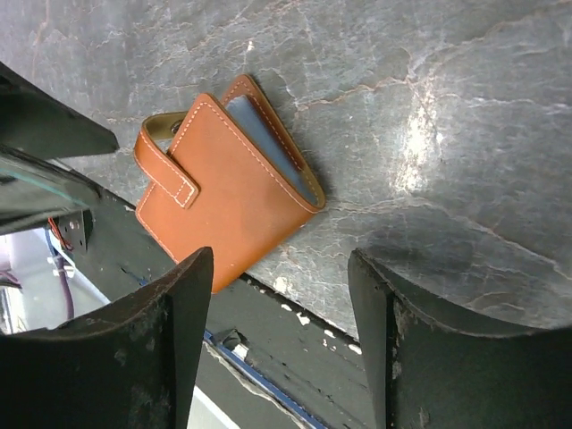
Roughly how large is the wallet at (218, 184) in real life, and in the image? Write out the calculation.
Real size ≈ 9.2 cm
Edge pixels: (173, 113), (263, 255)
Apparent size = √((263 − 173)² + (255 − 113)²) = 168 px
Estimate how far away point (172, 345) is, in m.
0.093
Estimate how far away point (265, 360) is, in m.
0.214
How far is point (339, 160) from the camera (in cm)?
15.4
